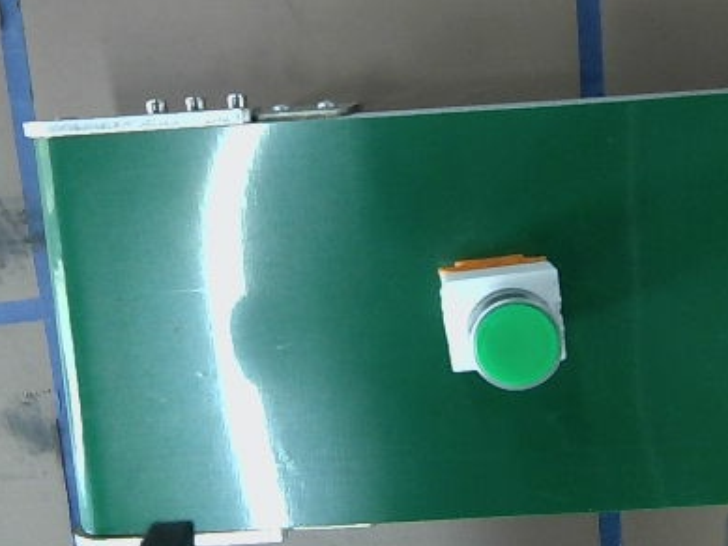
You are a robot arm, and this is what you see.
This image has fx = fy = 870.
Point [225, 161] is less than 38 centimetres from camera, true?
Yes

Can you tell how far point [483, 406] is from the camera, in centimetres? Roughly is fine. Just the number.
32

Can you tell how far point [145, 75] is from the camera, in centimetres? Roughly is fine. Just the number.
37

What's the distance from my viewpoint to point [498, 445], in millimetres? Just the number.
319

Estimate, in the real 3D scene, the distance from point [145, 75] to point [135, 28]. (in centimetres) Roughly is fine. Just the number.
2

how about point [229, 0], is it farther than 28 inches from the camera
No

